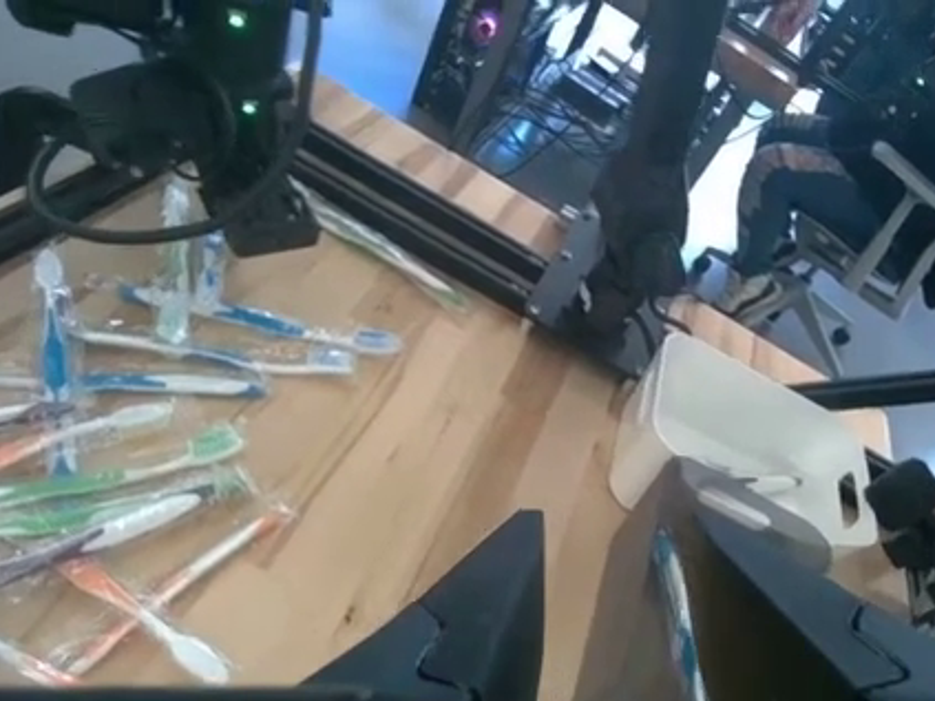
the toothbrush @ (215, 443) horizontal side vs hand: Left.
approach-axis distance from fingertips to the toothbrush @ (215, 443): 30 centimetres.
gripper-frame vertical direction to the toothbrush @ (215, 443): Down.
